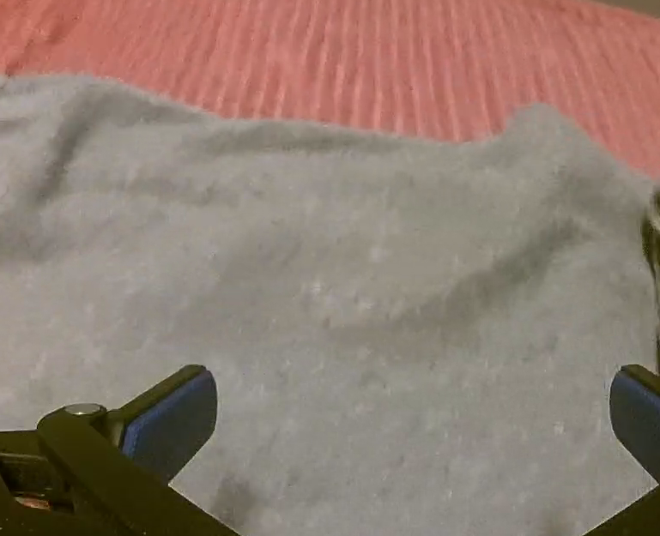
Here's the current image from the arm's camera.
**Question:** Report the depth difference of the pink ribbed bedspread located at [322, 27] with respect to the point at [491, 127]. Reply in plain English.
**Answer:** Depth-wise, the pink ribbed bedspread located at [322, 27] exceeds the point at [491, 127] by 6.5 centimetres.

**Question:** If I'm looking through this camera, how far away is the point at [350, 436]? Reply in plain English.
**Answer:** In camera coordinates, the point at [350, 436] has a depth of 22.6 centimetres.

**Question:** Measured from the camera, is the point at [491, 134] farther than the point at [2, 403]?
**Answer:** yes

